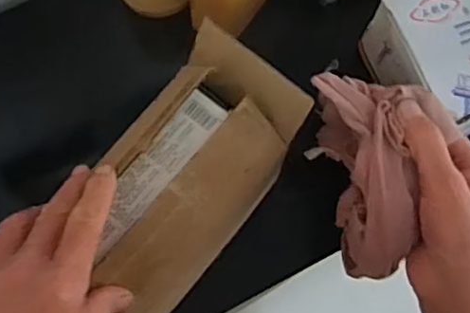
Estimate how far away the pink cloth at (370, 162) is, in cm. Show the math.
Edge pixels: (357, 79), (361, 278)
Real size ≈ 13.1 cm
Size in the image = √((361 - 357)² + (278 - 79)²) = 199 px
Focal length ≈ 600 px
Distance from the camera = focal length · real size / size in the image = 600 · 13.1 / 199 = 39.5 cm
